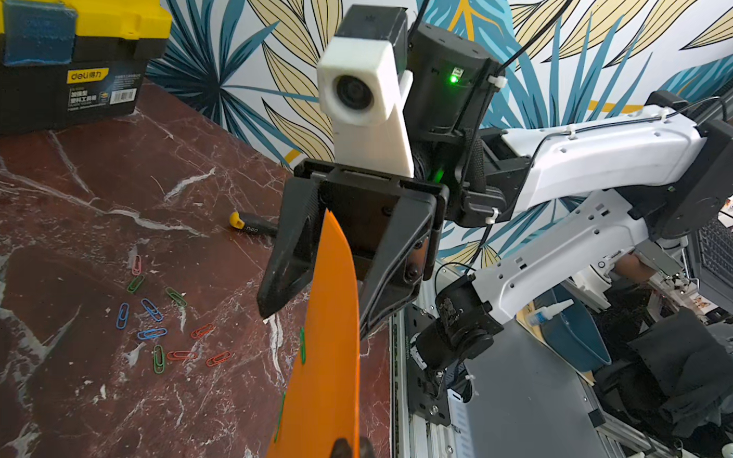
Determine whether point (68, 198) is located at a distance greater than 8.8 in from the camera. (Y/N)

Y

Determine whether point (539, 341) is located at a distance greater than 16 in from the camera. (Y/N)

Y

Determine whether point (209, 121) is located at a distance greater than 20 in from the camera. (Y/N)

Y

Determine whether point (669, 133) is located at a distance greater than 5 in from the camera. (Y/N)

Y

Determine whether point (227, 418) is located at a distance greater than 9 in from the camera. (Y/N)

Y

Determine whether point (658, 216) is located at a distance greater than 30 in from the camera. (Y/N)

N

